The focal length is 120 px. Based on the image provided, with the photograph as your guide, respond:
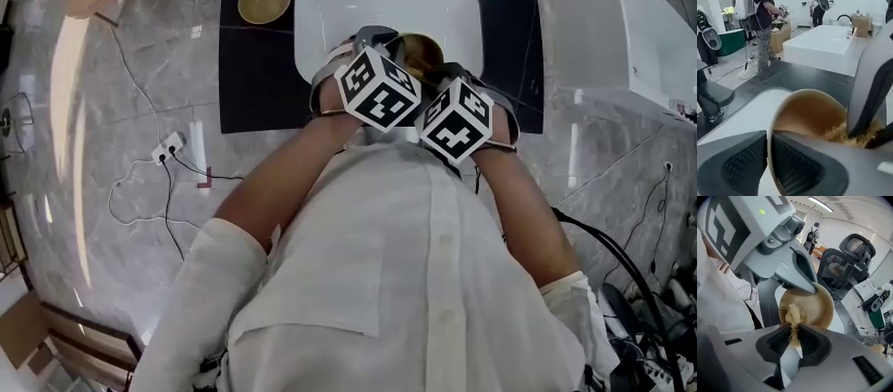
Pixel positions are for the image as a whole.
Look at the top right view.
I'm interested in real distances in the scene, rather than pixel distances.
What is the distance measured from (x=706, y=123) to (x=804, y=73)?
1.277ft

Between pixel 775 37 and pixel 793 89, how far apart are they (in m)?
2.395

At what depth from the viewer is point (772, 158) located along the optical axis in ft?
0.352

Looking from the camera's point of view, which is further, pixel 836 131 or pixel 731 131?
pixel 731 131

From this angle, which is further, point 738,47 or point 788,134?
point 738,47

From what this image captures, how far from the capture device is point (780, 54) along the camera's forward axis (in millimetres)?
2611

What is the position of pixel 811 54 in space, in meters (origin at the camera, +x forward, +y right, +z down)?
(1.272, 0.181, -0.457)

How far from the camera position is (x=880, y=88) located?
100 millimetres

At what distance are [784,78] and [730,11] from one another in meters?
3.782

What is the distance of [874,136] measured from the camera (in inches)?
4.22

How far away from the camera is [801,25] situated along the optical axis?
4.391 m

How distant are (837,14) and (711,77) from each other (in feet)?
14.085

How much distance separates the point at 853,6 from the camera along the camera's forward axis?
3271 mm

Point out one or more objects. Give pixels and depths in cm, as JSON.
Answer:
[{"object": "bowl", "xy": [809, 110], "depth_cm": 15.7}]

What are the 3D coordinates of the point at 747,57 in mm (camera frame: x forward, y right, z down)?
(2544, -1074, -905)

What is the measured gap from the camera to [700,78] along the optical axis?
0.232 m

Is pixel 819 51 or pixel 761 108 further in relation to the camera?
pixel 819 51

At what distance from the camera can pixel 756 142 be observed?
0.299 feet
